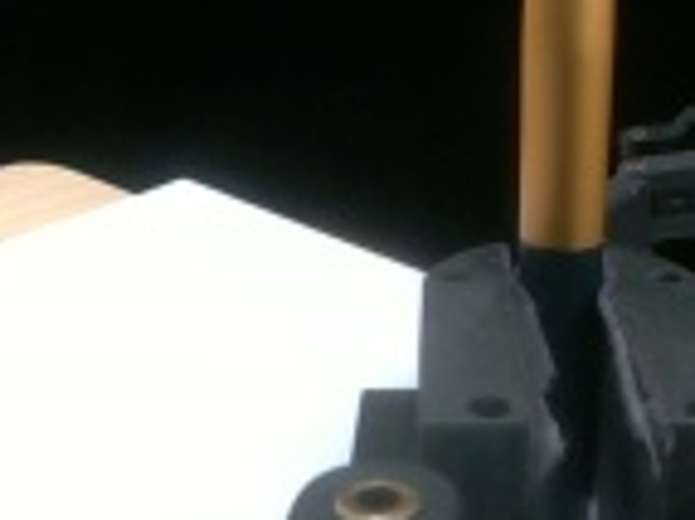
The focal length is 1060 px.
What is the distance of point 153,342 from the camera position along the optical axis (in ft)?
1.462

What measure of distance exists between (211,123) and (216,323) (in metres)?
1.035

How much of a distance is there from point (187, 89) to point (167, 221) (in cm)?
95.4

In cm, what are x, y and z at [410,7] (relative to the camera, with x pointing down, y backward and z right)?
(-30.6, -127.9, 8.0)

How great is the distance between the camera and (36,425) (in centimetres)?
37.6

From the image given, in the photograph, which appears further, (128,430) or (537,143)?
(128,430)

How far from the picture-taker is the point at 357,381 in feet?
1.466

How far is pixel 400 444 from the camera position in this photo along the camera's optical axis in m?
0.083

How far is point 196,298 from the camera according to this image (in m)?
0.487

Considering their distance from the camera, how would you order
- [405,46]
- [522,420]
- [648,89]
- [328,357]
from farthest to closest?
[405,46] → [648,89] → [328,357] → [522,420]

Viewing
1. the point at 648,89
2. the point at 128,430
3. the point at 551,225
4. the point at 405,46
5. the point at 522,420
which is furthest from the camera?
the point at 405,46

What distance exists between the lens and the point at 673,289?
9.8cm

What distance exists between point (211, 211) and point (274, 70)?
0.845 m

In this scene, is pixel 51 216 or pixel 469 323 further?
pixel 51 216

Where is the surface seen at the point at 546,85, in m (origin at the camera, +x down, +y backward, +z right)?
(-0.016, -0.094, 0.018)

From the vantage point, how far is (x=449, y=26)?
1.259 metres

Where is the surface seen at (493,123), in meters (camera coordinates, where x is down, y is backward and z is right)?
(-0.164, -1.262, 0.178)

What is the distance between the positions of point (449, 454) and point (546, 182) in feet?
0.101

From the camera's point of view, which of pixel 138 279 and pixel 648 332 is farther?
pixel 138 279

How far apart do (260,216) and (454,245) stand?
766 mm

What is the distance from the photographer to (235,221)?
1.904ft

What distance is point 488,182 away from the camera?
128.7 centimetres

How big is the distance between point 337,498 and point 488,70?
3.979ft
